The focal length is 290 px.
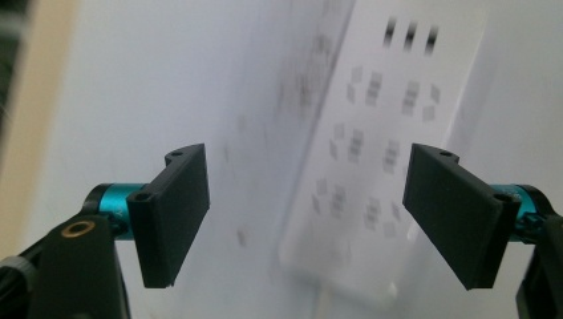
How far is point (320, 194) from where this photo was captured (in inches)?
8.32

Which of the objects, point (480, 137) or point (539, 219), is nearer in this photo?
point (539, 219)

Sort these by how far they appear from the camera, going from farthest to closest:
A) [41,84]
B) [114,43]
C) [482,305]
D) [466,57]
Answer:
[41,84]
[114,43]
[482,305]
[466,57]

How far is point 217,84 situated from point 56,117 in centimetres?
19.2

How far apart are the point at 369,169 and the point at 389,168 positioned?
0.013m

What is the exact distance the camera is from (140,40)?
284mm

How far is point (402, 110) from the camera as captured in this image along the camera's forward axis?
19.9cm

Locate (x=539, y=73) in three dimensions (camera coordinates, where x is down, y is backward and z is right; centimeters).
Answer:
(-6.1, -20.3, 18.3)

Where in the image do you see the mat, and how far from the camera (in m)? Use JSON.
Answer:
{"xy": [133, 80], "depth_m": 0.286}

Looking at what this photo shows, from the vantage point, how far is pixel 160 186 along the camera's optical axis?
7.7 centimetres

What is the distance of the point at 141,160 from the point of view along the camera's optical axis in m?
0.284

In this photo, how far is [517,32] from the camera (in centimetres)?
20.7

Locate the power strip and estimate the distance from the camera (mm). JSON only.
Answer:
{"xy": [379, 153], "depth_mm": 203}

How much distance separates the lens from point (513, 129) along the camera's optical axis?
20.7 cm

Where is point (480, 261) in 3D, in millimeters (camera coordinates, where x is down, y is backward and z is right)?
(26, -74, 51)

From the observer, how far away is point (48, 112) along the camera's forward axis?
0.313 m

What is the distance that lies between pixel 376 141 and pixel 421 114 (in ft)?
0.114

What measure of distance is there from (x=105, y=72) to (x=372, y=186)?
28.3cm

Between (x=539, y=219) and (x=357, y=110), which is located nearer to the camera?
(x=539, y=219)
